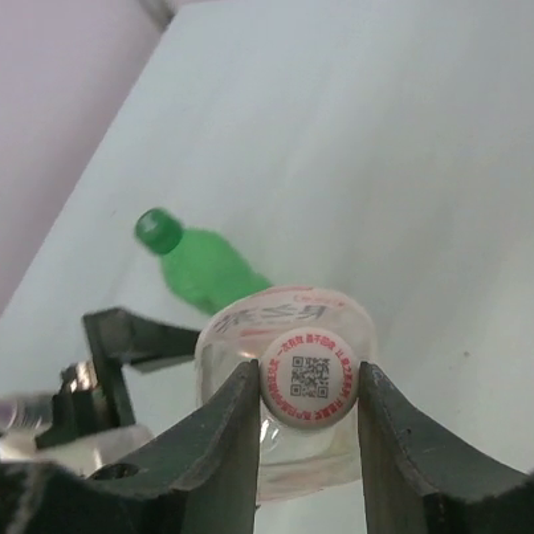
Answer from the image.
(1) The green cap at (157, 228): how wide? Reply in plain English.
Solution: The span of the green cap at (157, 228) from edge to edge is 3.2 centimeters.
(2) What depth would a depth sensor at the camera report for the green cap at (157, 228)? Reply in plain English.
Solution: The photo places the green cap at (157, 228) at a depth of 36.2 centimeters.
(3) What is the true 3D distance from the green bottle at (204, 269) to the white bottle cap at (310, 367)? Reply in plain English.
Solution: The actual distance between the green bottle at (204, 269) and the white bottle cap at (310, 367) is close to 26.6 centimeters.
